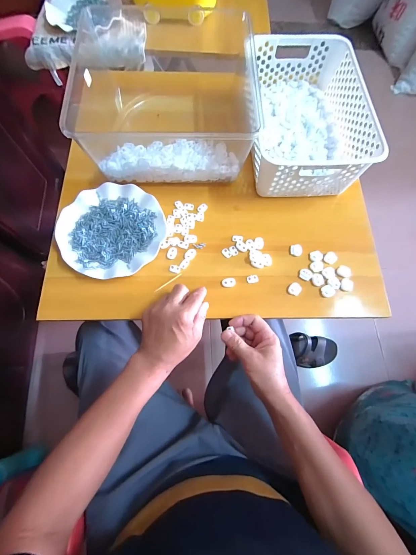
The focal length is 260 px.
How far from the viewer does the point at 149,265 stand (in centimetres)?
46.6

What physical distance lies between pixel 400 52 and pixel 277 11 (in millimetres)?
771

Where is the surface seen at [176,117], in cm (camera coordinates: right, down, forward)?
(-7.0, -35.9, 58.7)

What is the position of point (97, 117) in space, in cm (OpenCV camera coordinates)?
(-25.4, -36.8, 60.4)

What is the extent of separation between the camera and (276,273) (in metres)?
0.468

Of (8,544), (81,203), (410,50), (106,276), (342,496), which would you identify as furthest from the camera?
(410,50)

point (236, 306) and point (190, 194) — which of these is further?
point (190, 194)

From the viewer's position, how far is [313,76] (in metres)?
0.565

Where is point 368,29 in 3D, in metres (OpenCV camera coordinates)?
(0.894, -1.382, 1.460)

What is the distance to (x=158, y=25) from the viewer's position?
67.0cm

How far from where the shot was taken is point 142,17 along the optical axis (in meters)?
0.671

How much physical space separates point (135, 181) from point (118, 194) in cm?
4.0

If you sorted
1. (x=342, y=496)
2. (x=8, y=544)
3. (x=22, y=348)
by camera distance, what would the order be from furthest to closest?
(x=22, y=348) > (x=342, y=496) > (x=8, y=544)

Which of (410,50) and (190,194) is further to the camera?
(410,50)

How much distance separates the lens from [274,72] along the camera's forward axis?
1.831 ft

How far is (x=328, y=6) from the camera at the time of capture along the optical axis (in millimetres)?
1447

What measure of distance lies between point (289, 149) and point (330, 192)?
11.4 centimetres

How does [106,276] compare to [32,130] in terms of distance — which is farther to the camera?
[32,130]

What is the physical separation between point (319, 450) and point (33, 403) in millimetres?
872

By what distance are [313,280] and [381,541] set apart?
337 mm

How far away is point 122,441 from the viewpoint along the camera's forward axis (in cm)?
34.7

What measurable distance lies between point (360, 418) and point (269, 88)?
808 millimetres

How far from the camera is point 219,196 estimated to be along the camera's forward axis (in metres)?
0.519
